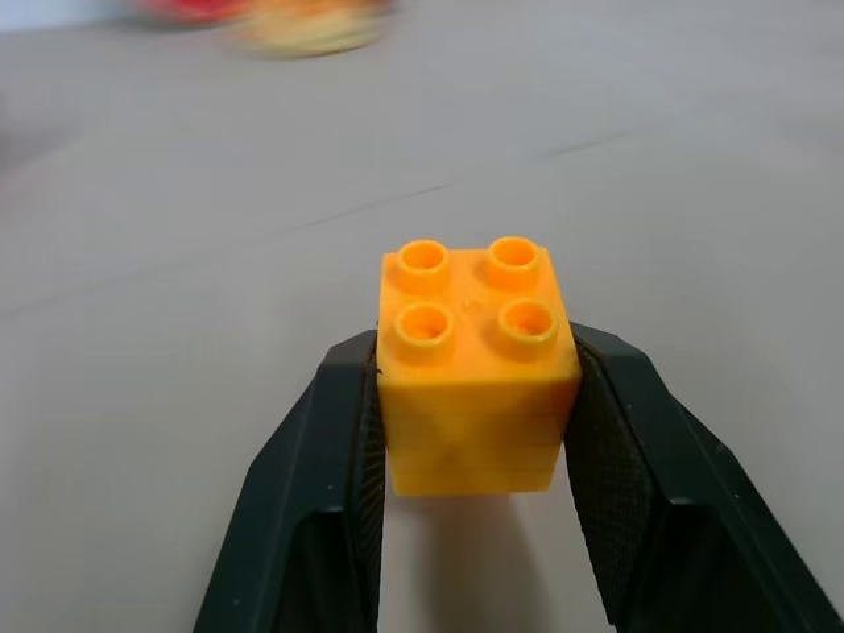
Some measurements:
how long is the yellow-orange cube
(in mm) Tell me briefly.
48 millimeters, roughly.
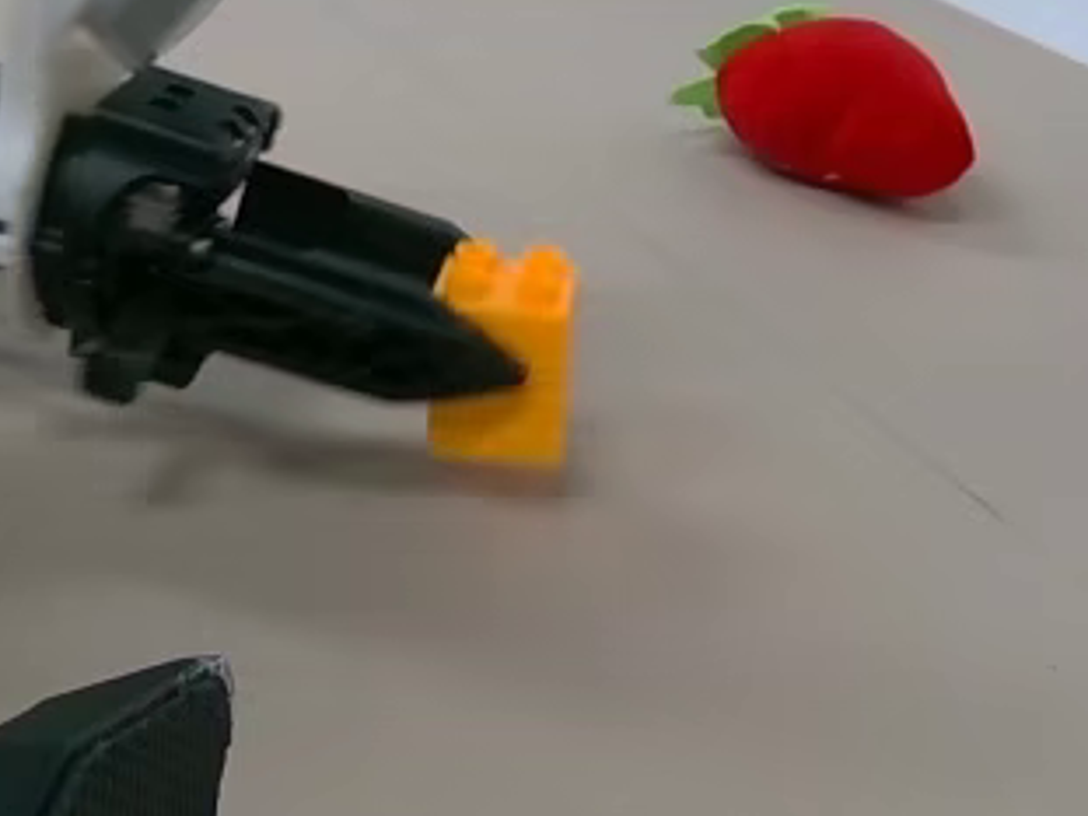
how long is the toy strawberry
(in mm) Tell me briefly.
104 millimeters, roughly.
